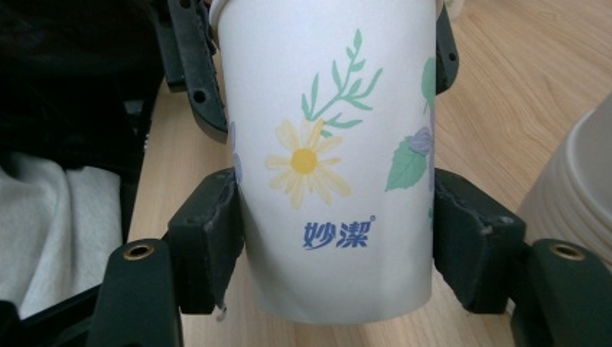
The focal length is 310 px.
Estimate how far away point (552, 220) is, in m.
0.112
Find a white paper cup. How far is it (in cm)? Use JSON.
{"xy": [329, 61], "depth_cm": 6.5}
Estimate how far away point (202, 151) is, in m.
0.279
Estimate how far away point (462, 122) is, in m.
0.243
